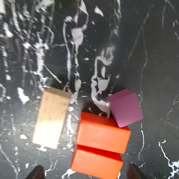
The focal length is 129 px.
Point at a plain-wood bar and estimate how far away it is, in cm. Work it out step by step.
Position in the image: (51, 120)
Edge pixels: (38, 113), (64, 121)
Apparent size = sqrt((64 - 38)**2 + (121 - 113)**2) = 27 px
Actual size ~ 2.9 cm
Depth = focal length * actual size / apparent size = 129 * 2.9 / 27 = 13.9 cm
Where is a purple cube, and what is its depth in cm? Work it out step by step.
Position in the image: (126, 108)
Edge pixels: (112, 113), (138, 101)
Apparent size = sqrt((138 - 112)**2 + (113 - 101)**2) = 29 px
Actual size ~ 3.0 cm
Depth = focal length * actual size / apparent size = 129 * 3.0 / 29 = 13.3 cm
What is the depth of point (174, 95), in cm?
16.8
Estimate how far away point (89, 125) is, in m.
0.14
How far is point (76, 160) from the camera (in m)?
0.15
